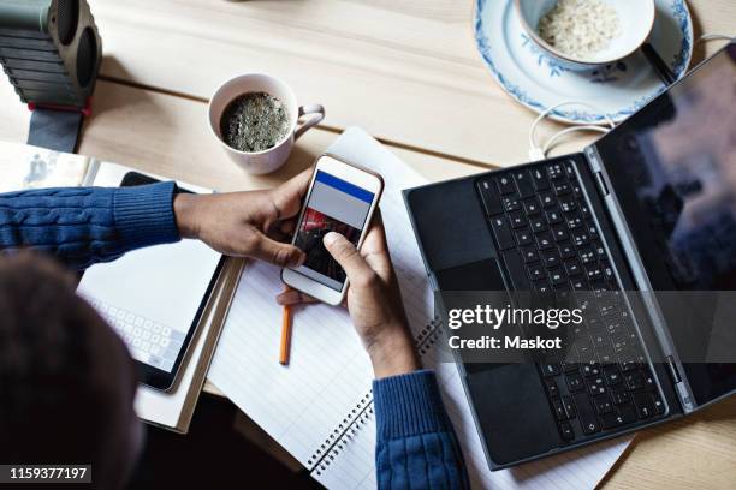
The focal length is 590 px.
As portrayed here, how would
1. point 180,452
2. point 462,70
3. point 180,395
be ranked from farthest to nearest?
point 180,452
point 462,70
point 180,395

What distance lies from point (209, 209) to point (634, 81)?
0.57 meters

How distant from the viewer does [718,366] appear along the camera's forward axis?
2.06 ft

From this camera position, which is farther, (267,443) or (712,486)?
(267,443)

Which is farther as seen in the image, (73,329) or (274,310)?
(274,310)

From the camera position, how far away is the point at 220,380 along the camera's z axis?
0.68 m

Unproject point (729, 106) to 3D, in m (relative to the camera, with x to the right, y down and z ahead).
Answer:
(0.37, -0.14, 0.61)

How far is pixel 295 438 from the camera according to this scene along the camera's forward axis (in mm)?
676

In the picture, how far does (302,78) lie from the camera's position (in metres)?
0.78

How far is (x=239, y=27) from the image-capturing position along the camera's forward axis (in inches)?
31.3

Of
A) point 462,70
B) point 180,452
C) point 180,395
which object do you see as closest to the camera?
point 180,395

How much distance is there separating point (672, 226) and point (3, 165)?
801mm

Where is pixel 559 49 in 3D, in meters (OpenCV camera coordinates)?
(0.25, -0.25, 0.76)

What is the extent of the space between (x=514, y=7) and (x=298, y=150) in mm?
332

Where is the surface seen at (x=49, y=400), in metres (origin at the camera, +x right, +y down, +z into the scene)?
(-0.18, 0.09, 0.34)

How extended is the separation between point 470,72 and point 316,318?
0.39 metres

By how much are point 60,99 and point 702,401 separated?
84 centimetres

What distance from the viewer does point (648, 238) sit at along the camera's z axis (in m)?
0.68

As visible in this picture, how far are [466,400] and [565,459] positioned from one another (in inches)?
5.0

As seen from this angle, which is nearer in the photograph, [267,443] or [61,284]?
[61,284]

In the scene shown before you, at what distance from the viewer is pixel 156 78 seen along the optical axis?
2.56ft

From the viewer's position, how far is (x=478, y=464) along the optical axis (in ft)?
2.19

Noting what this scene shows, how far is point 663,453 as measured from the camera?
26.6 inches
